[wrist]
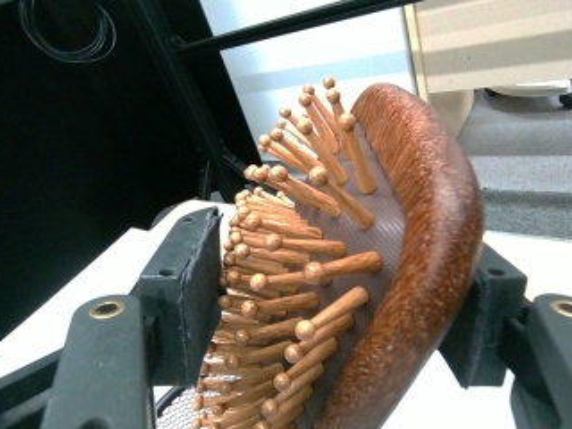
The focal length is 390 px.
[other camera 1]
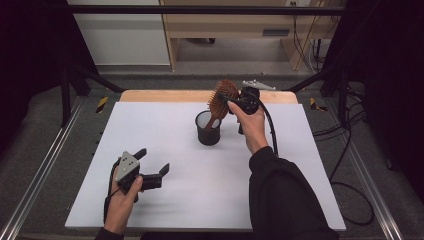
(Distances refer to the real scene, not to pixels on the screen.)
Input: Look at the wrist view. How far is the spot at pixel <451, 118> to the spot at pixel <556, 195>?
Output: 47.9 cm
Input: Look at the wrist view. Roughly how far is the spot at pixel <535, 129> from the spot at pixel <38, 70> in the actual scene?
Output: 170.7 cm
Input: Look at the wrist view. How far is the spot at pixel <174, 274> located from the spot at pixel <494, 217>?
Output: 129.6 cm
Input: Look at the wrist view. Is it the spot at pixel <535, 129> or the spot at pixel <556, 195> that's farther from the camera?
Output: the spot at pixel <535, 129>
